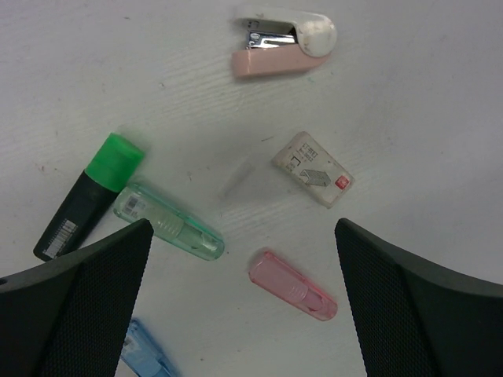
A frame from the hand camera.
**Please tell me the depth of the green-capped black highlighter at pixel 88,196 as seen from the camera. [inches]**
about 8.1 in

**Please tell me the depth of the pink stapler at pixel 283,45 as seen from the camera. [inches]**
about 7.7 in

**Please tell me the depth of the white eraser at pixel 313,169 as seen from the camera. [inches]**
about 8.6 in

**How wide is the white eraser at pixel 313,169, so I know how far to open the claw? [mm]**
about 30 mm

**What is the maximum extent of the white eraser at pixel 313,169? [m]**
about 0.056 m

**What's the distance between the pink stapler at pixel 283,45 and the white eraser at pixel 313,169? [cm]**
about 8.5 cm

